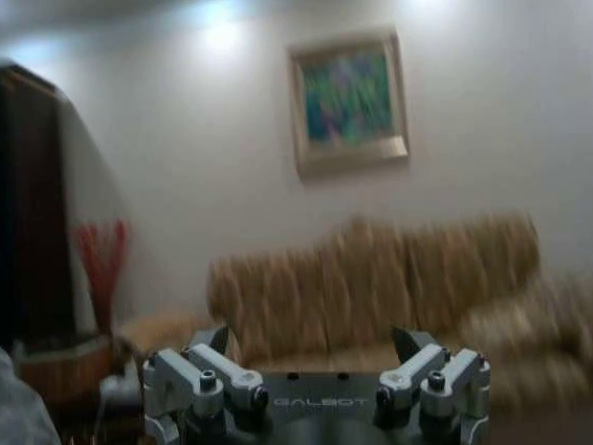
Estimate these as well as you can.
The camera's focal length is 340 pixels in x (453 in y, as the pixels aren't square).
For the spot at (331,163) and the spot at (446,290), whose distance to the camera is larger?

spot at (331,163)

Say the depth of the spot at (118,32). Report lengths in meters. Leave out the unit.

2.5

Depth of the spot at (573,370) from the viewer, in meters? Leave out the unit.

1.4

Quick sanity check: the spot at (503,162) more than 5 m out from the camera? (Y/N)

N

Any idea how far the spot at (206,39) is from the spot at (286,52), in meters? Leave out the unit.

0.6

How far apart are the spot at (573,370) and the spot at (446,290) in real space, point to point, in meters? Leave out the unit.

0.6

